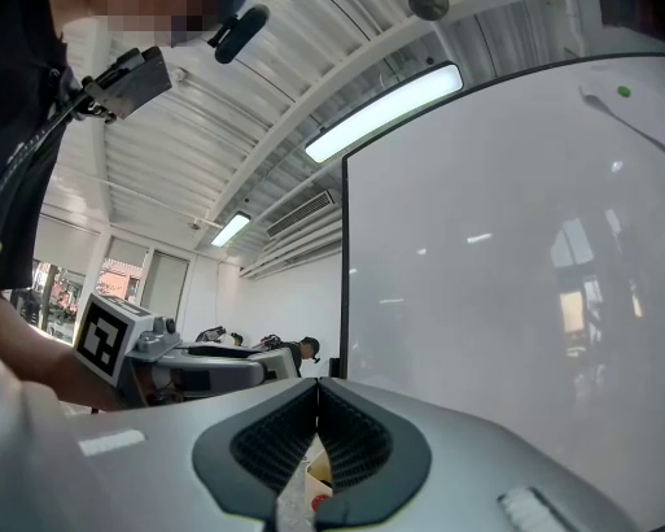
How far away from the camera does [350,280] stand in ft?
1.374

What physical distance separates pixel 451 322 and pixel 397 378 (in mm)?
129

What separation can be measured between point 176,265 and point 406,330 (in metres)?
4.433

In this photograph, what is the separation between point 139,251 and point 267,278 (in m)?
2.606

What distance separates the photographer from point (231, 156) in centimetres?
173.8

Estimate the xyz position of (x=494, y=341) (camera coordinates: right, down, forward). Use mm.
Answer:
(229, 102, 221)

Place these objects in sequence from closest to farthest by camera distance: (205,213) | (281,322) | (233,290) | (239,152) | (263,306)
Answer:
(239,152)
(205,213)
(281,322)
(263,306)
(233,290)

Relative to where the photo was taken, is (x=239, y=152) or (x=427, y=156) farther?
(x=239, y=152)

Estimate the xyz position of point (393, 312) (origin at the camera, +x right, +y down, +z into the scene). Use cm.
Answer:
(11.0, 8.1, 33.8)

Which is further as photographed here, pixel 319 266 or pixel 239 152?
pixel 319 266

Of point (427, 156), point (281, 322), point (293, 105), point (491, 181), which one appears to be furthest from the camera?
point (281, 322)

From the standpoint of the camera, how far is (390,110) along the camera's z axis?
1.050m

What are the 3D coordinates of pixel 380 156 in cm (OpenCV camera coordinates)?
(12.4, -28.2, 46.9)

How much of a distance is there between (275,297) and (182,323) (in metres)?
1.970

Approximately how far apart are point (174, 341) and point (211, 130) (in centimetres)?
206.4

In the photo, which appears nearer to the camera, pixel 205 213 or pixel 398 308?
pixel 398 308

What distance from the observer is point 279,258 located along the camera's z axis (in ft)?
10.336

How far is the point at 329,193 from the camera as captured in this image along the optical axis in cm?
202.2

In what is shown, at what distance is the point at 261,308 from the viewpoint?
3.611m

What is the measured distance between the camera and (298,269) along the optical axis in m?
3.245

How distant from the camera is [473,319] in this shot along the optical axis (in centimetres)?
24.9

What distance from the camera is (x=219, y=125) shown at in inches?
55.23

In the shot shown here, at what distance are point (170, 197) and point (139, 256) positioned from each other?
5.408 ft
